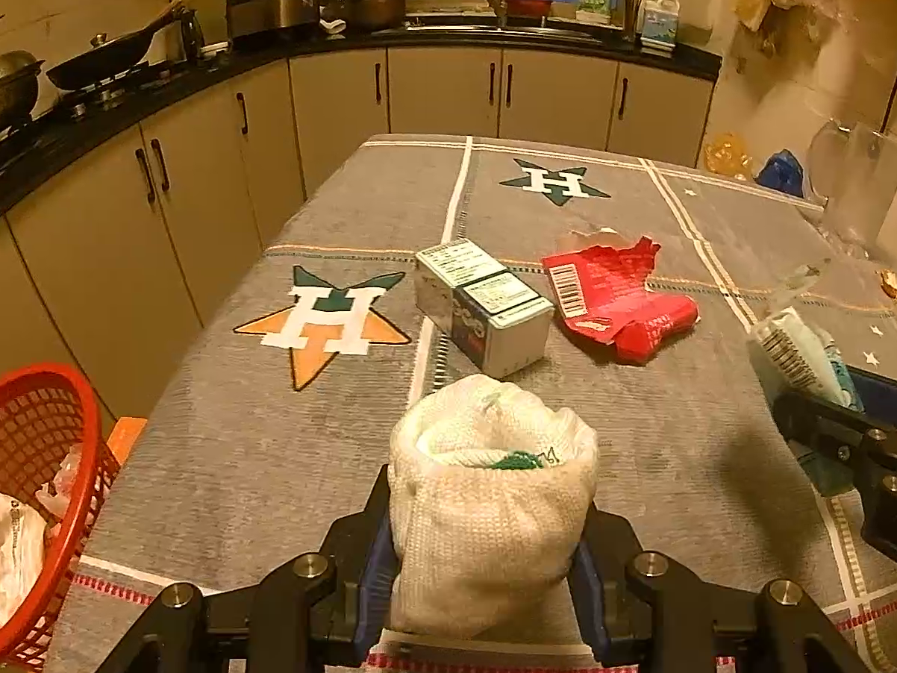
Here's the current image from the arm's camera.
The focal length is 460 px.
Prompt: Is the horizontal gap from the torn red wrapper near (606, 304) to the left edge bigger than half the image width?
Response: Yes.

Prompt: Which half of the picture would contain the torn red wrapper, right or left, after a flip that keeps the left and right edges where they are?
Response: Right.

